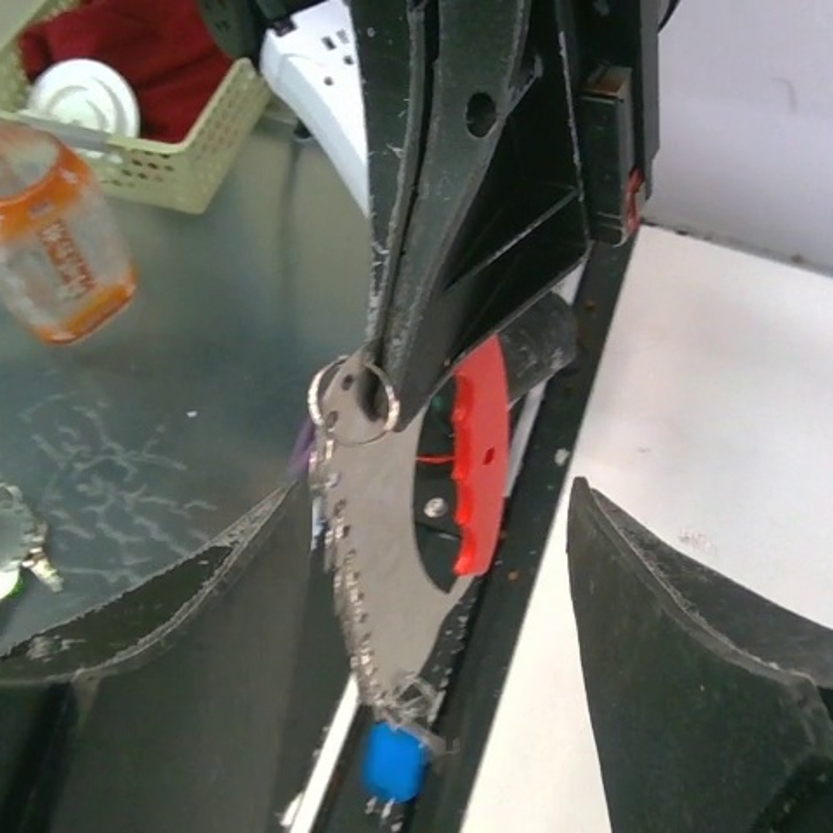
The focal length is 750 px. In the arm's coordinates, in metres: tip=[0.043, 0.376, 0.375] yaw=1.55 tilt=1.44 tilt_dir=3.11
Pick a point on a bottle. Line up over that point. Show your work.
Bottle: pixel (18, 200)
Going straight down, the gripper lands at: (420, 664)
Offset right in the picture ≈ -0.258 m
Offset up in the picture ≈ 0.303 m
Picture right, in the arm's axes = (cos(yaw), sin(yaw)) = (cos(1.55), sin(1.55)) = (0.021, 1.000)
Picture up, in the arm's axes = (-sin(yaw), cos(yaw)) = (-1.000, 0.021)
Move = offset right × picture right + offset up × picture up = -0.258 × (0.021, 1.000) + 0.303 × (-1.000, 0.021) = (-0.308, -0.252) m
New position = tip + move = (0.043, 0.376) + (-0.308, -0.252) = (-0.265, 0.124) m
Length of the move = √((-0.308)² + (-0.252)²) = 0.398 m
Lined up before moving (within 0.02 m)? 0.398 ≥ 0.02, so no
